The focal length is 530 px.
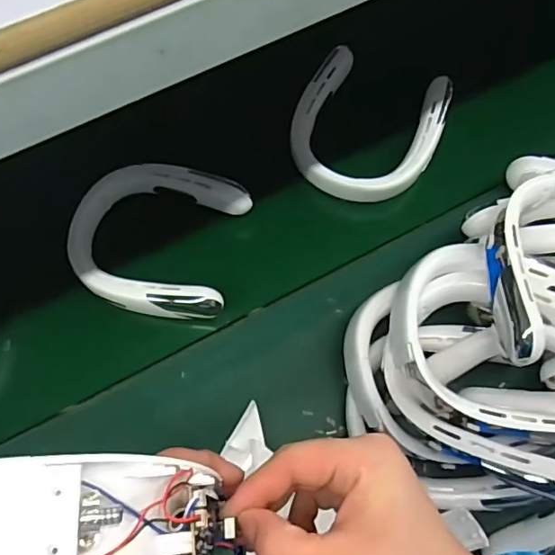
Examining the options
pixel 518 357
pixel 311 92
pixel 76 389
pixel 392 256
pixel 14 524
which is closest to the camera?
pixel 14 524

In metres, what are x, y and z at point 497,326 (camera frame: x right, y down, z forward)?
(0.202, 0.046, 0.488)

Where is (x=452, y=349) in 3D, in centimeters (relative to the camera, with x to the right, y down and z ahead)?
(17.7, 7.3, 53.9)

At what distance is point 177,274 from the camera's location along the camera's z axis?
0.740 m

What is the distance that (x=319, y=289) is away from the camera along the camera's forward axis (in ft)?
2.133

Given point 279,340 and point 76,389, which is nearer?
point 279,340

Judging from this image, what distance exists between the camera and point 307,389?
617 millimetres

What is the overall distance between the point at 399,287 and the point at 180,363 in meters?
0.265

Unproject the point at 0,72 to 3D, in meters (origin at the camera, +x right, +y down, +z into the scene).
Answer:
(-0.111, -0.082, 0.217)

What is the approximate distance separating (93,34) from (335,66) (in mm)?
563

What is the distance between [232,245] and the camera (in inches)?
29.53

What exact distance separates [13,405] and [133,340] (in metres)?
0.185

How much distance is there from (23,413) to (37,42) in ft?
2.178

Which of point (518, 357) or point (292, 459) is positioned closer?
point (292, 459)

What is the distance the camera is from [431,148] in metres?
0.687

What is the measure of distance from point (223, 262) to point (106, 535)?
1.902 ft

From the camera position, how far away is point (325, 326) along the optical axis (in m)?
0.636

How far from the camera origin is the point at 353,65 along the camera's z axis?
29.54 inches

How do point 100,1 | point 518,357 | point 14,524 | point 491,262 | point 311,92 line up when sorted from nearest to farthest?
point 14,524
point 100,1
point 518,357
point 491,262
point 311,92

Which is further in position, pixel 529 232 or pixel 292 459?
pixel 529 232

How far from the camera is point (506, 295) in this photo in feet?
1.553

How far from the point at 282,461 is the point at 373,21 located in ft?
2.186

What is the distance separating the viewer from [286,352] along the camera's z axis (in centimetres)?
63.2
